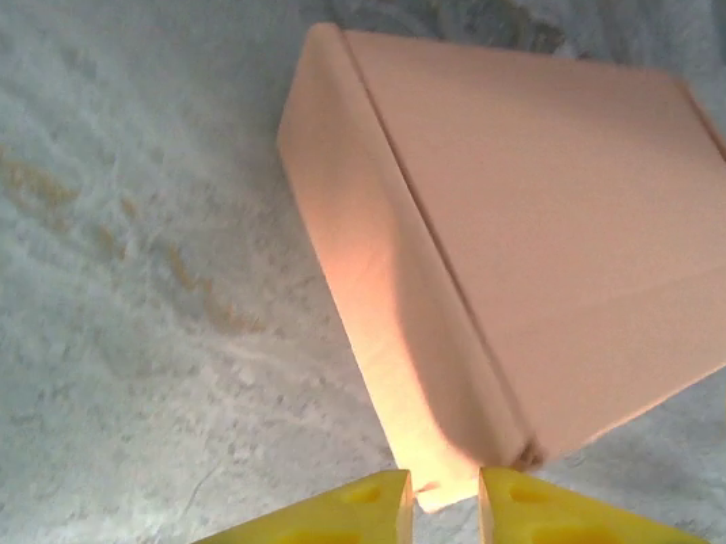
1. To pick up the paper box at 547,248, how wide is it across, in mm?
About 99 millimetres
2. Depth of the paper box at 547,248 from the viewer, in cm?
About 12.1 centimetres
